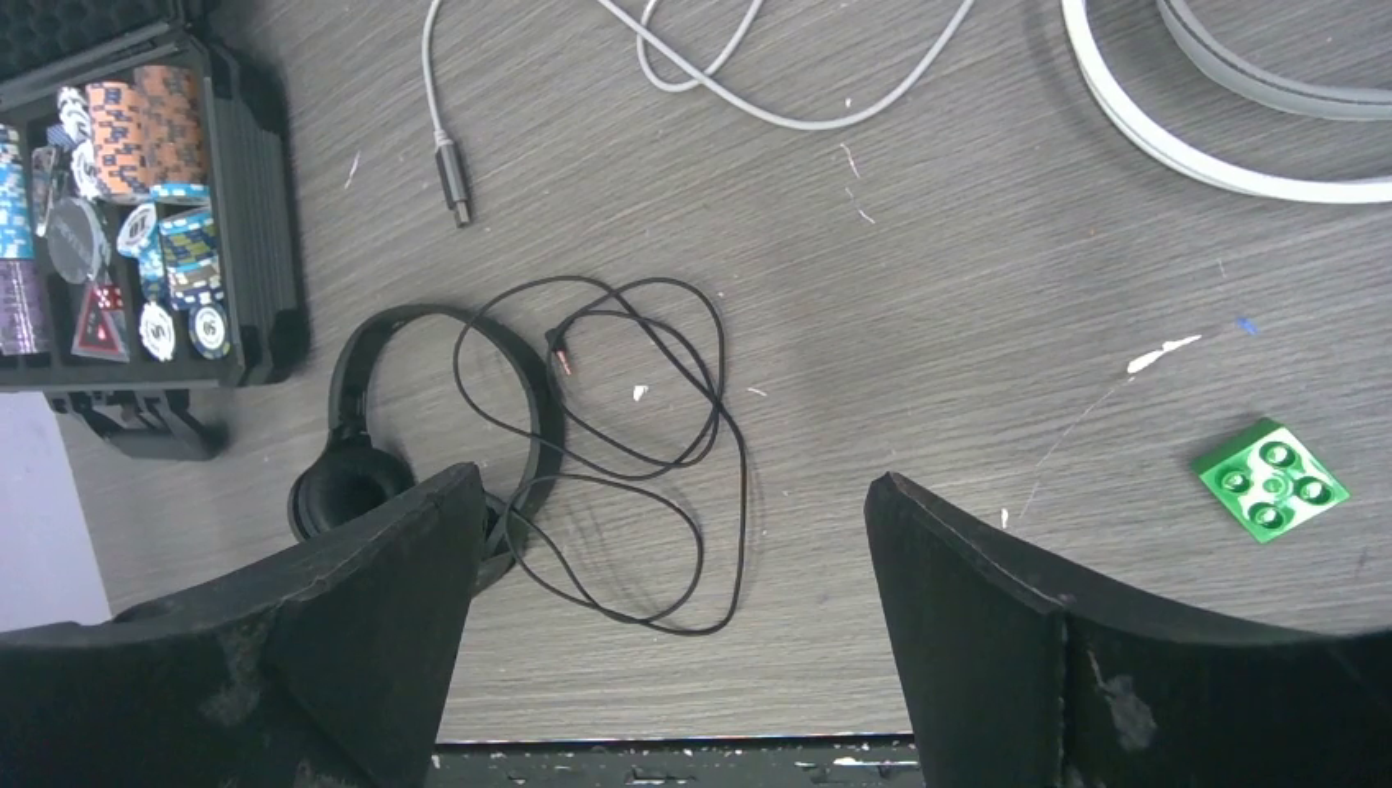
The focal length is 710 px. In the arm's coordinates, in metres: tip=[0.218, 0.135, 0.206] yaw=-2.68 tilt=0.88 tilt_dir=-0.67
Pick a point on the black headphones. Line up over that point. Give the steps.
Black headphones: pixel (355, 476)
Going straight down, the gripper lands at: (872, 403)
Offset right in the picture ~ -0.290 m
Offset up in the picture ~ -0.053 m
Picture right, in the arm's axes = (cos(yaw), sin(yaw)) = (cos(-2.68), sin(-2.68)) = (-0.895, -0.445)
Picture up, in the arm's axes = (-sin(yaw), cos(yaw)) = (0.445, -0.895)
Move = offset right * picture right + offset up * picture up = -0.290 * (-0.895, -0.445) + (-0.053) * (0.445, -0.895) = (0.236, 0.176) m
Target = tip + move = (0.218, 0.135) + (0.236, 0.176) = (0.454, 0.311) m
Length of the move = sqrt(0.236**2 + 0.176**2) = 0.294 m
Lined up before moving (within 0.02 m)? 0.294 >= 0.02, so no
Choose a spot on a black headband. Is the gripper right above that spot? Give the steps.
Black headband: pixel (365, 345)
Going straight down, the gripper lands at: (872, 403)
Offset right in the picture ~ -0.303 m
Offset up in the picture ~ 0.024 m
Picture right, in the arm's axes = (cos(yaw), sin(yaw)) = (cos(-2.68), sin(-2.68)) = (-0.895, -0.445)
Picture up, in the arm's axes = (-sin(yaw), cos(yaw)) = (0.445, -0.895)
Move = offset right * picture right + offset up * picture up = -0.303 * (-0.895, -0.445) + 0.024 * (0.445, -0.895) = (0.282, 0.113) m
Target = tip + move = (0.218, 0.135) + (0.282, 0.113) = (0.500, 0.248) m
Length of the move = sqrt(0.282**2 + 0.113**2) = 0.304 m
Lined up (within 0.02 m)? 0.304 >= 0.02, so no
